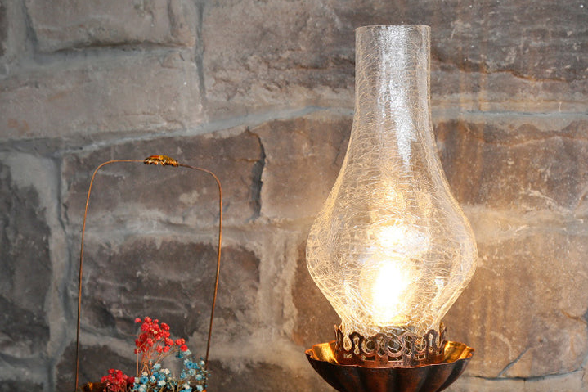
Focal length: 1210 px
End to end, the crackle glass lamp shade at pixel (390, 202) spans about 251 millimeters.
